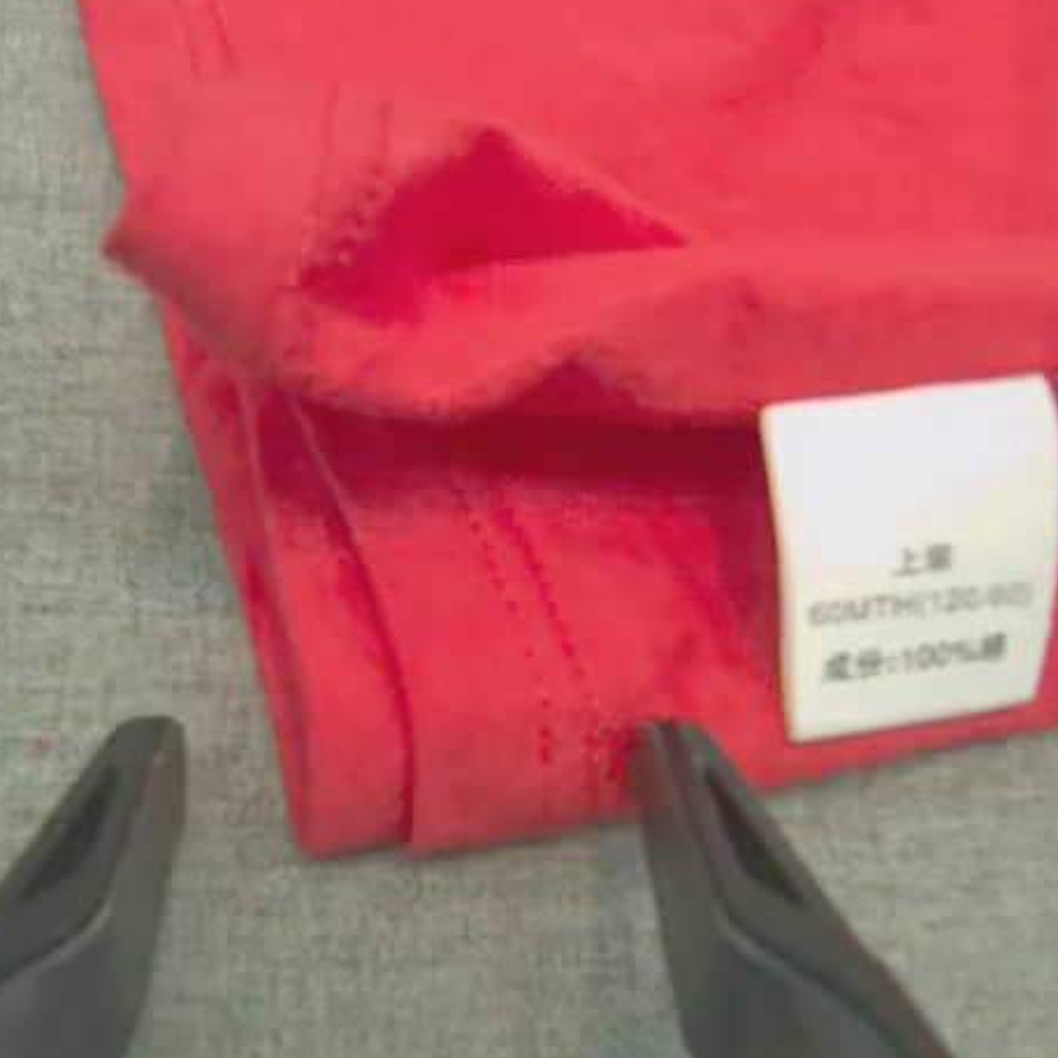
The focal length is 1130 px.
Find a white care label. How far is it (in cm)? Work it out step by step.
Position in the image: (910, 558)
Edges: (908, 390), (935, 723)
Size in pixels = √((935 − 908)² + (723 − 390)²) = 334 px
Real size ≈ 3.1 cm
Depth = focal length × real size ÷ size in pixels = 1130 × 3.1 ÷ 334 = 10.5 cm
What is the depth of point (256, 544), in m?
0.112
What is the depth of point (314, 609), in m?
0.106
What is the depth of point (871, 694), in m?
0.105
